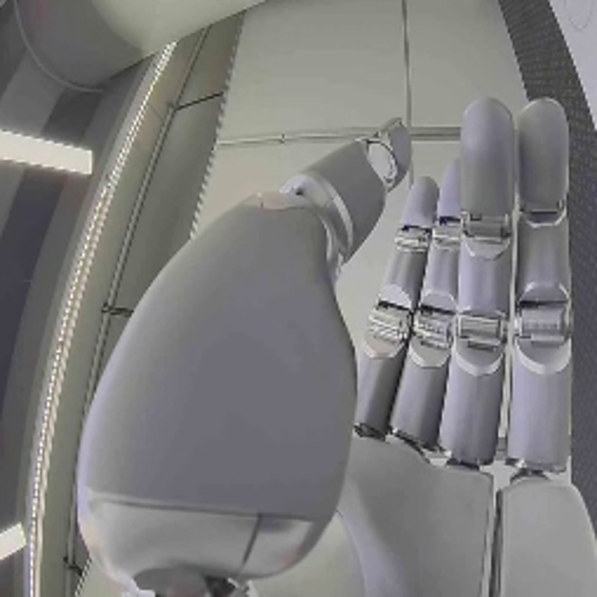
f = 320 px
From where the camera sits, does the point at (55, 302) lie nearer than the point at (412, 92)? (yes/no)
no
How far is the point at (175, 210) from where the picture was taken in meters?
approx. 1.62 m
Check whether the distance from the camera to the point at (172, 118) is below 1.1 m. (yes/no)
no
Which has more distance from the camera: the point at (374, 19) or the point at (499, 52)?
the point at (374, 19)
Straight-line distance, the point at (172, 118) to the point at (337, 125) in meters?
approx. 1.22 m
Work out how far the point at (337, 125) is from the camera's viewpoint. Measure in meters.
approx. 1.18 m
